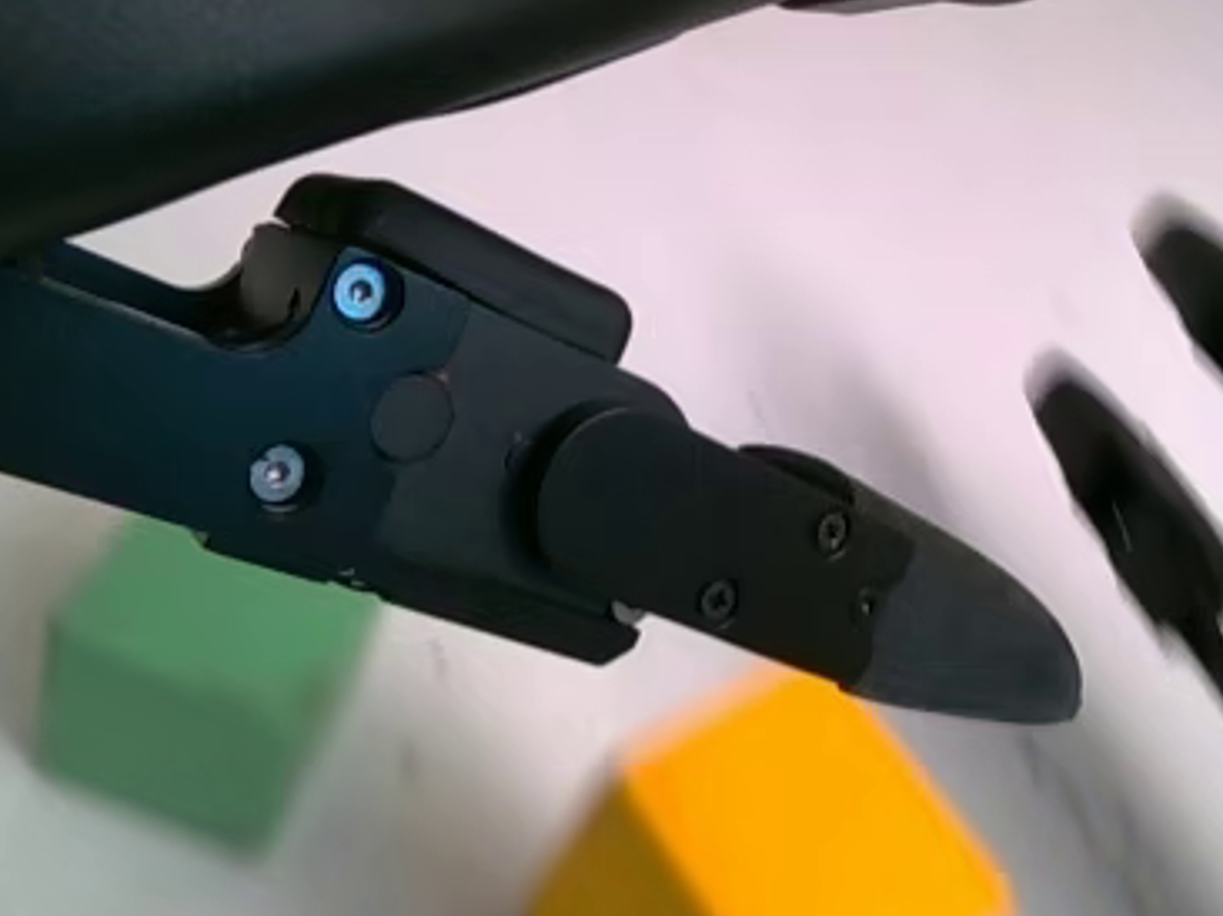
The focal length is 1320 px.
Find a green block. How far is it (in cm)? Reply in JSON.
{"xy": [195, 666], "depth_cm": 21.3}
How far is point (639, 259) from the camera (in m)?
0.413
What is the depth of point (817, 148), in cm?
49.9
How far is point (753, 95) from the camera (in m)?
0.511
